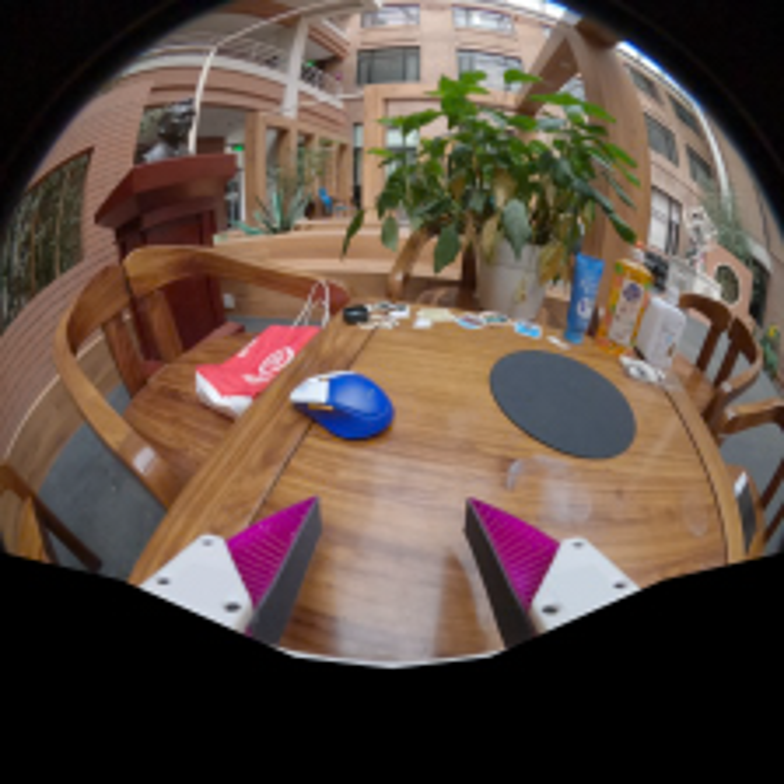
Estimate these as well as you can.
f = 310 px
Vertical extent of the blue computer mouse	1.6 in
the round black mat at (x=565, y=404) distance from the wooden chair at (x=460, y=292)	35.5 in
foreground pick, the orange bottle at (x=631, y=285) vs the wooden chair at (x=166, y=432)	the orange bottle
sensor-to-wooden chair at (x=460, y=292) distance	44.7 in
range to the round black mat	13.0 in
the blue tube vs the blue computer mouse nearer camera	the blue computer mouse
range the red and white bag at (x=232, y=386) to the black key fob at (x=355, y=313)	10.9 in
